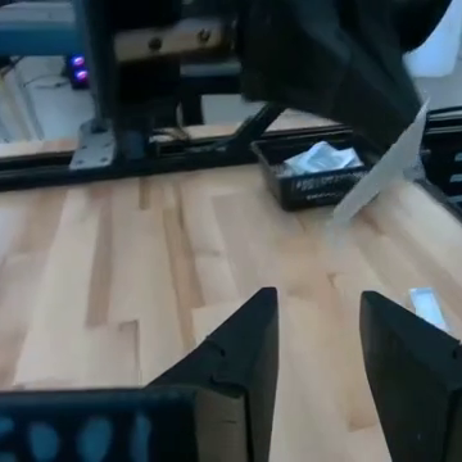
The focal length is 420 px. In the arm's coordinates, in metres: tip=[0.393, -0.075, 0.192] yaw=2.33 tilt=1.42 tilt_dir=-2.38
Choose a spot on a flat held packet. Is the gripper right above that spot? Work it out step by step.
Flat held packet: pixel (386, 173)
Going straight down, the gripper lands: below the image
Gap right in the image ≈ 0.031 m
Gap up in the image ≈ 0.078 m
Image right, in the arm's axes = (cos(yaw), sin(yaw)) = (cos(2.33), sin(2.33)) = (-0.688, 0.725)
Image up, in the arm's axes = (-sin(yaw), cos(yaw)) = (-0.725, -0.688)
Move = gap right × image right + gap up × image up = 0.031 × (-0.688, 0.725) + 0.078 × (-0.725, -0.688) = (-0.078, -0.031) m
Goal = tip + move = (0.393, -0.075) + (-0.078, -0.031) = (0.315, -0.106) m
Distance to move = √((-0.078)² + (-0.031)²) = 0.084 m
Lined up (within 0.02 m)? 0.084 ≥ 0.02, so no
